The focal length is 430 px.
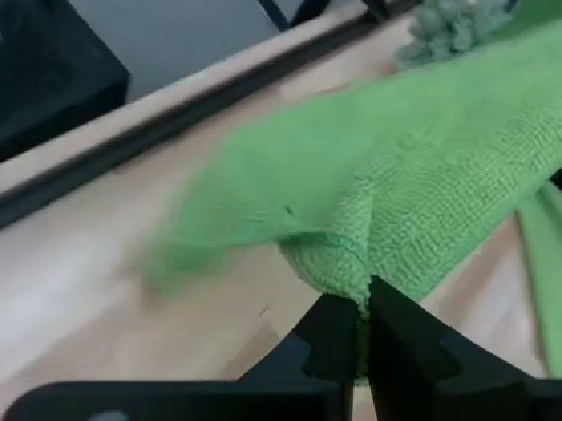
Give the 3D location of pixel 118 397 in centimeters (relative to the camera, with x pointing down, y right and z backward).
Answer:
(1.5, -1.3, -3.5)

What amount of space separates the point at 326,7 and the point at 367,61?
0.096m

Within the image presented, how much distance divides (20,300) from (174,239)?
12.5 centimetres

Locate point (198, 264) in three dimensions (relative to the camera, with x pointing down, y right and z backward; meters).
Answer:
(0.050, -0.074, -0.400)

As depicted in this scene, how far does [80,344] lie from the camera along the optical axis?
34.7 centimetres

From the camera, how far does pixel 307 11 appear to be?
0.591 metres

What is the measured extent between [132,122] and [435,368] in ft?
1.276

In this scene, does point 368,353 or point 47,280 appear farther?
point 47,280

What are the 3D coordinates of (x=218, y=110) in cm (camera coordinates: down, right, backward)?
(-10.2, -6.3, -45.0)

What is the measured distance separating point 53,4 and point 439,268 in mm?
772

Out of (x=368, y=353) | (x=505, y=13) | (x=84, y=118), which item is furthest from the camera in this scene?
(x=84, y=118)

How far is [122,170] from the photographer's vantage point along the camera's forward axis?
0.398 metres

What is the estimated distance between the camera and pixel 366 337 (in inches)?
3.52

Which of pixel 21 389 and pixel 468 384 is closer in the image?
pixel 468 384

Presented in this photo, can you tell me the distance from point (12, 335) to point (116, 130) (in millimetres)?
183

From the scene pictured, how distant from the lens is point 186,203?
0.407m

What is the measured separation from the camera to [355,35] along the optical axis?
555 mm

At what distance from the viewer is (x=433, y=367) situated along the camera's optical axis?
2.33 inches

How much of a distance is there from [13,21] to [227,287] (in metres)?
0.551

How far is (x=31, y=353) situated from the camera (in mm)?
333

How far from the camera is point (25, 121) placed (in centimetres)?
63.5

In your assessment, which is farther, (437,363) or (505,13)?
(505,13)

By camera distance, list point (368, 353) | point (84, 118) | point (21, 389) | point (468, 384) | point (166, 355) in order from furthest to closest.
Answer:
point (84, 118), point (166, 355), point (21, 389), point (368, 353), point (468, 384)
